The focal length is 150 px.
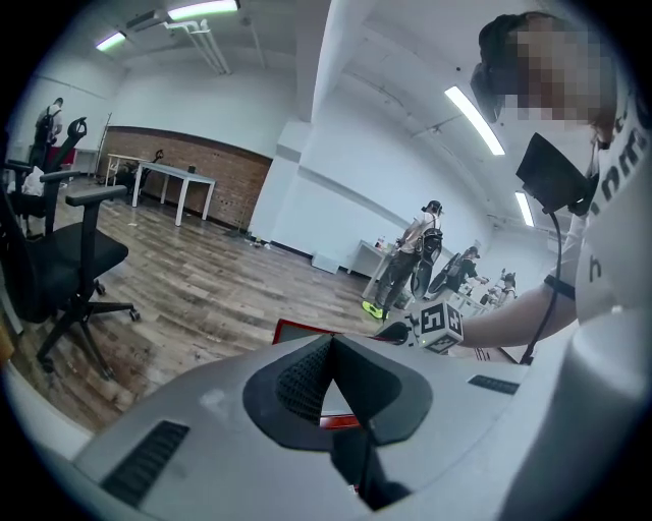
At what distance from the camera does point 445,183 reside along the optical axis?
2.715m

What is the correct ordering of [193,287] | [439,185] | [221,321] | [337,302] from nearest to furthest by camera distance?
[221,321], [193,287], [337,302], [439,185]

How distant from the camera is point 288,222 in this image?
2.658 metres

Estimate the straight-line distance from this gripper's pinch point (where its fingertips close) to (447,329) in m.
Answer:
0.221

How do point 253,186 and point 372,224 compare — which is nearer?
point 253,186

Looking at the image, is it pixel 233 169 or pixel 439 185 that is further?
pixel 439 185

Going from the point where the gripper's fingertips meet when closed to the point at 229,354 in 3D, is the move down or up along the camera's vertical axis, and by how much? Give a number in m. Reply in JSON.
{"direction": "down", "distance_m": 0.485}

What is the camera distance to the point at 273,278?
172.7cm

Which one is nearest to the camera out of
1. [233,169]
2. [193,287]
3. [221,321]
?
[221,321]

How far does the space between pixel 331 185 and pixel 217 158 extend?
2123 millimetres

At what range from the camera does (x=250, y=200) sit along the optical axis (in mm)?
2448

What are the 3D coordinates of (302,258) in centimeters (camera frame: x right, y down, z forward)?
(-49.3, -1.4, 277.9)

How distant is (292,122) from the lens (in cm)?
187.1

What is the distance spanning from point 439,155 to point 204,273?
4367 millimetres

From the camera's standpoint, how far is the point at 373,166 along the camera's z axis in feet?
8.135

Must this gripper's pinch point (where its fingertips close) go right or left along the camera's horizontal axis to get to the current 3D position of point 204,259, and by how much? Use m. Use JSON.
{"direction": "left", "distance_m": 1.326}

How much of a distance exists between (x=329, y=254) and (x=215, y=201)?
7.761 ft

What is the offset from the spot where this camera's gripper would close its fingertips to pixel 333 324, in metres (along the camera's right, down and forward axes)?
(0.035, 0.568, 1.307)

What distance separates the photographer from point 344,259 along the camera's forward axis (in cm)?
305.3

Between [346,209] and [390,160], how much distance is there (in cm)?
126.7

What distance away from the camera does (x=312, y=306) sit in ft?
5.048

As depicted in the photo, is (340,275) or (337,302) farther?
(340,275)

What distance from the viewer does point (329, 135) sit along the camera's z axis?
220.3 cm

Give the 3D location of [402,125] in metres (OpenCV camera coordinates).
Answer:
(1.400, -2.555, 2.206)

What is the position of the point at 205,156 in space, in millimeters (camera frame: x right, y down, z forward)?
(-2210, -1855, 1995)

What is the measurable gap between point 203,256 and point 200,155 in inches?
84.87

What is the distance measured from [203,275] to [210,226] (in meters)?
1.543
